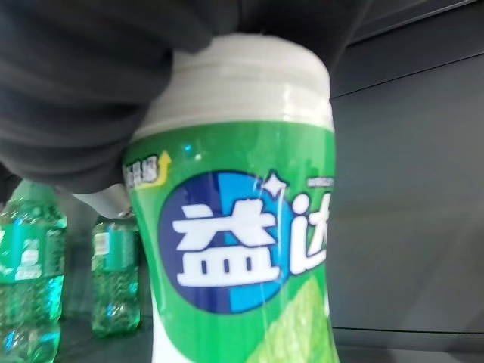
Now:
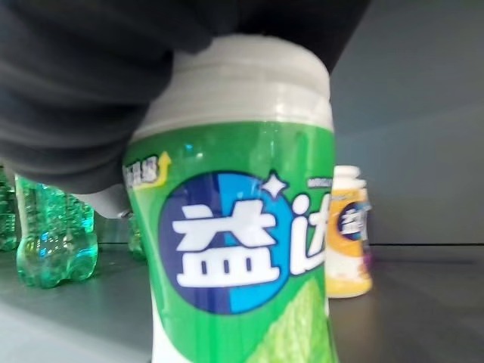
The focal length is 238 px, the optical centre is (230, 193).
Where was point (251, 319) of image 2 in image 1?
moved
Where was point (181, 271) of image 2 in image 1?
moved
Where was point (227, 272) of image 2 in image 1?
moved
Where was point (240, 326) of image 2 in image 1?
moved
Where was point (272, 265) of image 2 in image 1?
moved
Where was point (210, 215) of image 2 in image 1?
moved
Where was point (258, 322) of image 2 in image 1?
moved
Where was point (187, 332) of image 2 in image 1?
moved
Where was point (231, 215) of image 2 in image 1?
moved
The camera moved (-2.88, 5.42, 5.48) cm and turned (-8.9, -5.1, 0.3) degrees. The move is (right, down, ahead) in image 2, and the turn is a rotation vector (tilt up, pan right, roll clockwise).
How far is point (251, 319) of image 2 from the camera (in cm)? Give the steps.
Match in image 1: it moved, so can't triangulate
Estimated depth: about 6.2 cm
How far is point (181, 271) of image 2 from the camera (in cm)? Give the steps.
Match in image 1: it moved, so can't triangulate
Estimated depth: about 6.2 cm
